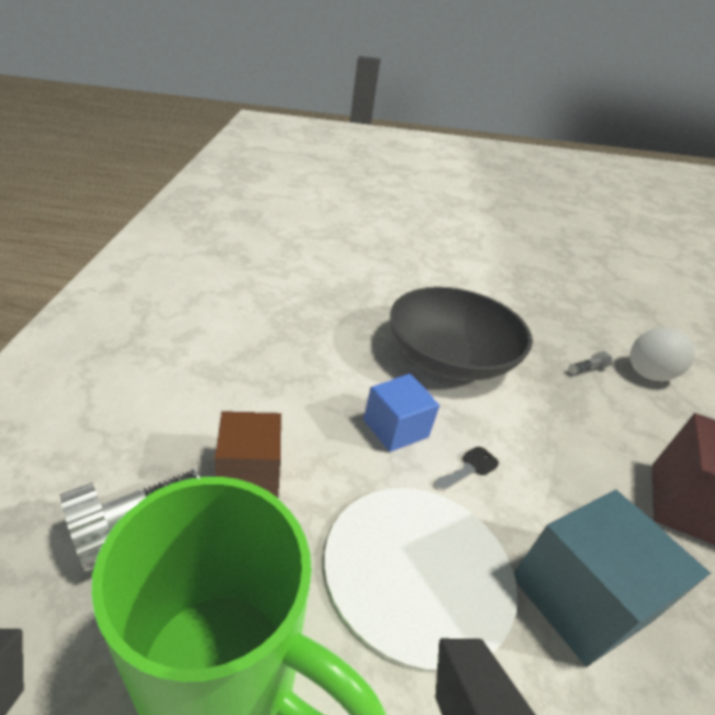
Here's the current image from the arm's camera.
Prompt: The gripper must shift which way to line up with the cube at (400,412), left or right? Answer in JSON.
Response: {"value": "right"}

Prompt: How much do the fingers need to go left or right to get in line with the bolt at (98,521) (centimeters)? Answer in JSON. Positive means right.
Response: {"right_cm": -7.5}

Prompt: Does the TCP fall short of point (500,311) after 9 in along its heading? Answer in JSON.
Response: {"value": true}

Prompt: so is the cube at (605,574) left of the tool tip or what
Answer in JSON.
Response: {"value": false}

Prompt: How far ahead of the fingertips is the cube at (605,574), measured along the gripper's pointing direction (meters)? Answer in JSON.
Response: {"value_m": 0.101}

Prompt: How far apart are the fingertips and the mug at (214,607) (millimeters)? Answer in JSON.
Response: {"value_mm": 139}

